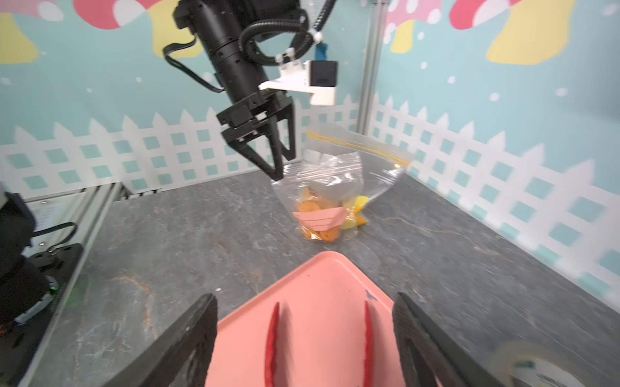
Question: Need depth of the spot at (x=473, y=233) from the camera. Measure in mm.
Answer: It's roughly 414 millimeters from the lens.

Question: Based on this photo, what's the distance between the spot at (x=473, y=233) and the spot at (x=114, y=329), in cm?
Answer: Roughly 59 centimeters.

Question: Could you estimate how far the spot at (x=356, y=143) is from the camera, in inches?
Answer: I'd estimate 14 inches.

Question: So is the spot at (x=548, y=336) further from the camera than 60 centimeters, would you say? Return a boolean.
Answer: false

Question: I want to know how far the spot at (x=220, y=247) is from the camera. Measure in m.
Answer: Roughly 0.39 meters from the viewpoint.

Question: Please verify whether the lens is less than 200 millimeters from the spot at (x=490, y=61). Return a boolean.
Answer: false

